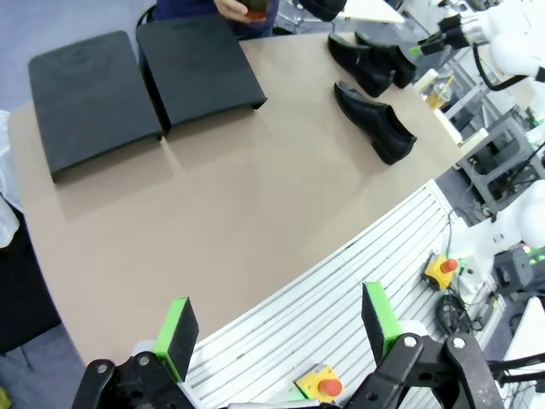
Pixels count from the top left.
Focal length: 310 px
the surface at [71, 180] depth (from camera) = 47.2 cm
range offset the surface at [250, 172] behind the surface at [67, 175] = 13.6 cm
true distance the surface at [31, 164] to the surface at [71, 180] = 9.9 cm
